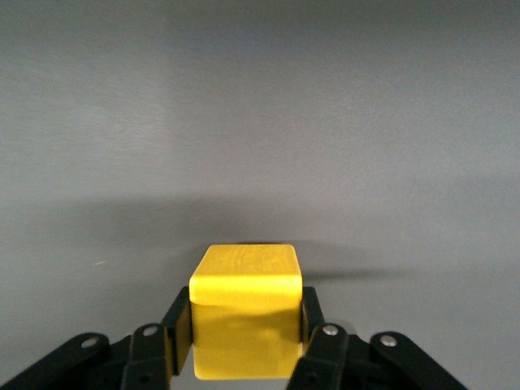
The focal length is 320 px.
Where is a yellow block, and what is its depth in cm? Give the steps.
Location: (246, 288)
Edges: (192, 311), (300, 311)
Span in the image = 300 - 192 = 108 px
Actual span ~ 4.9 cm
Distance from the camera = focal length * actual span / span in the image = 320 * 4.9 / 108 = 14.5 cm
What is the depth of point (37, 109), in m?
0.192
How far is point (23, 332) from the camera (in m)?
0.212
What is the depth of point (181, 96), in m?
0.191
